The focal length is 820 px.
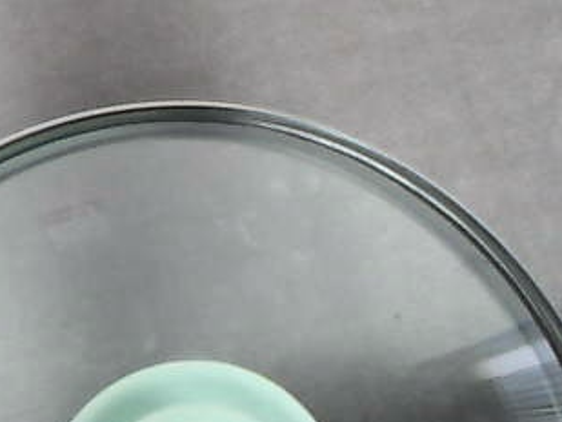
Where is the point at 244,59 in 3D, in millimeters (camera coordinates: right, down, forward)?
(-20, -80, 445)

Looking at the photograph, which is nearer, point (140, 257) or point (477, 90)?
point (140, 257)

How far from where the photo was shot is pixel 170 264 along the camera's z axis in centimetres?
38.7

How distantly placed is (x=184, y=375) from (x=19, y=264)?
0.27 meters

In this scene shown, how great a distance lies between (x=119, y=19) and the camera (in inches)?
17.52

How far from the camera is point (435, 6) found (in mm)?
469

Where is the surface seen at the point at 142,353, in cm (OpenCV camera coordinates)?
(-6.4, 6.6, 37.7)

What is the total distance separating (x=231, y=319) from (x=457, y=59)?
187 mm

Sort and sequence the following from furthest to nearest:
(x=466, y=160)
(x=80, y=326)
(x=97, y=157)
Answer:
(x=466, y=160) → (x=80, y=326) → (x=97, y=157)

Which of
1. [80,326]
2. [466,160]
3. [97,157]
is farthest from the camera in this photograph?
[466,160]

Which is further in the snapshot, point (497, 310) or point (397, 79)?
point (397, 79)

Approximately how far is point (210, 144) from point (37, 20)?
0.31 metres

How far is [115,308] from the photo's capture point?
14.94 inches

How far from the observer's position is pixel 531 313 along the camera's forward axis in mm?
163

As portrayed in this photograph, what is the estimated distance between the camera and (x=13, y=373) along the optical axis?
0.37m

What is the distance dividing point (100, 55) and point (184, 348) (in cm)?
16.3

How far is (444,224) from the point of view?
0.542ft

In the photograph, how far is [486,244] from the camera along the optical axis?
164 mm

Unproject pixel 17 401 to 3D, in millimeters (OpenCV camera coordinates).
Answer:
(-121, 87, 365)

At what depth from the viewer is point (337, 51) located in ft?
1.48

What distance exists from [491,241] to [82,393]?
0.26 m

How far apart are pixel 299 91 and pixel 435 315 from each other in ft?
0.45

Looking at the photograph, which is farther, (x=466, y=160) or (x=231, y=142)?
(x=466, y=160)
